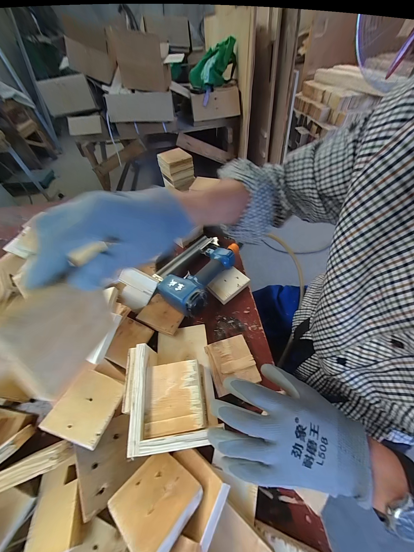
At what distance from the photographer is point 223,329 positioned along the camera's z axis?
0.421 metres

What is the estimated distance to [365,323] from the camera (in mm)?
245

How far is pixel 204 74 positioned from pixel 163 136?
1.383ft

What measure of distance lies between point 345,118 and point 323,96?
466 mm

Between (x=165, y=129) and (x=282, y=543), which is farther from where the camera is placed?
(x=165, y=129)

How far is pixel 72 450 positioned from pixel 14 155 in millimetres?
2030

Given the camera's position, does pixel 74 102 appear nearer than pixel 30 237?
No

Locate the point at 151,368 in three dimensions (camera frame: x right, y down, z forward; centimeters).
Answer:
(-9.1, 15.2, 30.9)

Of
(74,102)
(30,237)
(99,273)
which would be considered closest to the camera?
(99,273)

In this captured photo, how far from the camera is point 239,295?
46.6cm

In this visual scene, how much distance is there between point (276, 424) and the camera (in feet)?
0.724

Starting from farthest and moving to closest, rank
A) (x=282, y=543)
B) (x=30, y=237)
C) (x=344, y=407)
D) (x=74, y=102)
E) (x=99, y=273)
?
(x=74, y=102) → (x=30, y=237) → (x=344, y=407) → (x=282, y=543) → (x=99, y=273)

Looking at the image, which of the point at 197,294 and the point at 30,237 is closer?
the point at 197,294

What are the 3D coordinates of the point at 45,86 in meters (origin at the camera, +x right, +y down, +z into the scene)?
(-0.822, -0.966, 0.959)

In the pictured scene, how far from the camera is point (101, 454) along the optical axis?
27.6 centimetres

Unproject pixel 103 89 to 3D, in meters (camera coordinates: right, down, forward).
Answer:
(-0.563, -1.017, 1.025)

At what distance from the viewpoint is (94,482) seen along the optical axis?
25.4 cm

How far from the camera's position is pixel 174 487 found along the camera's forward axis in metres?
0.240

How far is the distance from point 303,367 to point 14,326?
1.524ft

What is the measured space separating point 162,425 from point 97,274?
23.5 centimetres

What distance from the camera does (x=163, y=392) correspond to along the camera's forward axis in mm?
289

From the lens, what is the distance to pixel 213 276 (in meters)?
0.455

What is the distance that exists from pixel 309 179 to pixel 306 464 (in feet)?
1.157
